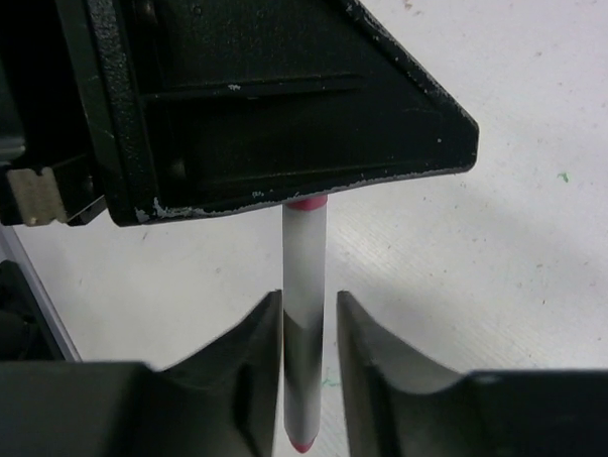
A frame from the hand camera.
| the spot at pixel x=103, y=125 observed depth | 7 centimetres |
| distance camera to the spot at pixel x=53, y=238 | 44 centimetres |
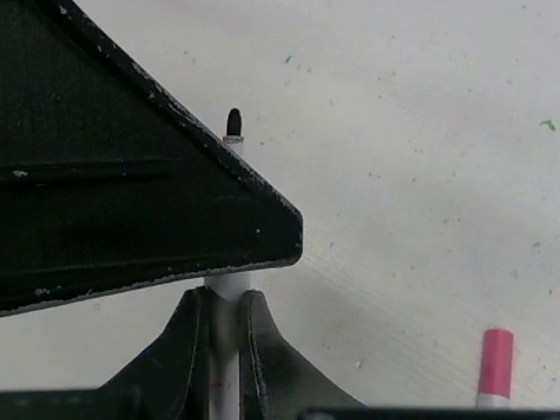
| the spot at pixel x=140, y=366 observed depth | 9 centimetres |
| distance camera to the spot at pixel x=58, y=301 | 10 centimetres |
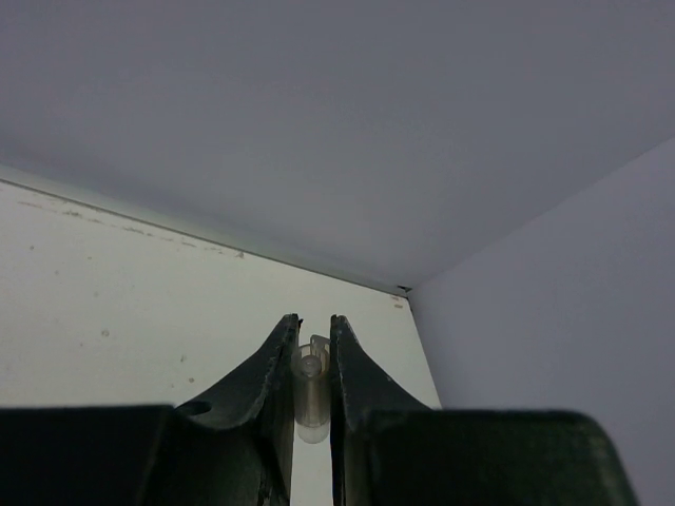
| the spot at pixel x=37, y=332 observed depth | 39 centimetres |
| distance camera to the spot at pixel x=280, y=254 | 72 centimetres |
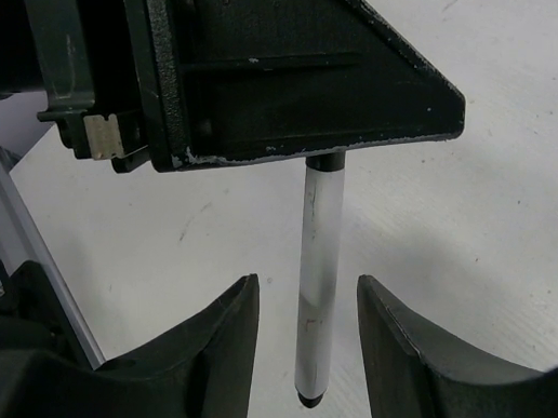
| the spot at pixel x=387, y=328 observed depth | 9 centimetres |
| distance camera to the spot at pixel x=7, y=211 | 49 centimetres |
